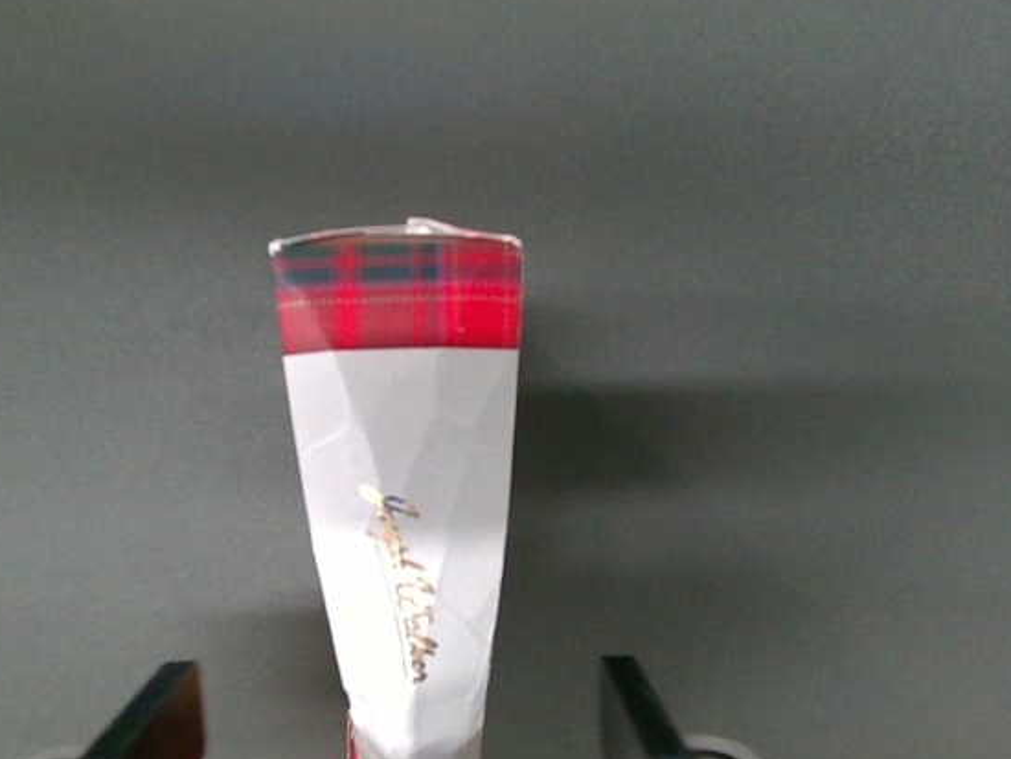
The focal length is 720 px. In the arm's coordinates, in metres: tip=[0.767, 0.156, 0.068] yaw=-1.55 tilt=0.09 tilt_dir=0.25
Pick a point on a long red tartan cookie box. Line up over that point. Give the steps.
Long red tartan cookie box: pixel (401, 543)
Going straight down, the gripper lands at: (395, 667)
Gap right in the picture ≈ 0.007 m
Gap up in the picture ≈ 0.040 m
Picture right, in the arm's axes = (cos(yaw), sin(yaw)) = (cos(-1.55), sin(-1.55)) = (0.021, -1.000)
Picture up, in the arm's axes = (-sin(yaw), cos(yaw)) = (1.000, 0.021)
Move = gap right × picture right + gap up × picture up = 0.007 × (0.021, -1.000) + 0.040 × (1.000, 0.021) = (0.040, -0.006) m
Goal = tip + move = (0.767, 0.156) + (0.040, -0.006) = (0.807, 0.150) m
Distance to move = √(0.040² + (-0.006)²) = 0.040 m
Lined up before moving (within 0.02 m)? 0.040 ≥ 0.02, so no
